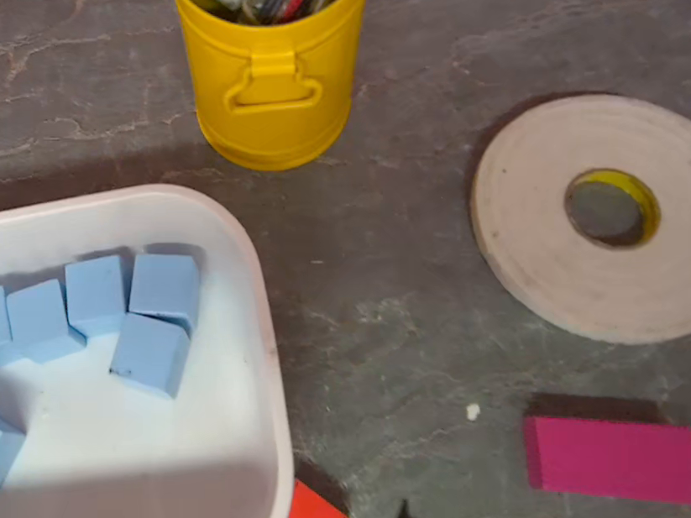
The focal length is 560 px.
the yellow pen cup @ <275, 95>–the tape roll @ <615, 217> distance:
0.18 m
distance from the white tub @ <271, 374> to the surface at <405, 459>:
0.09 m
the white tub @ <271, 374> range from camera:
0.23 m
the tape roll @ <615, 217> vs the yellow pen cup @ <275, 95> closest:
the yellow pen cup
camera depth of the surface at <452, 446>:
0.29 m
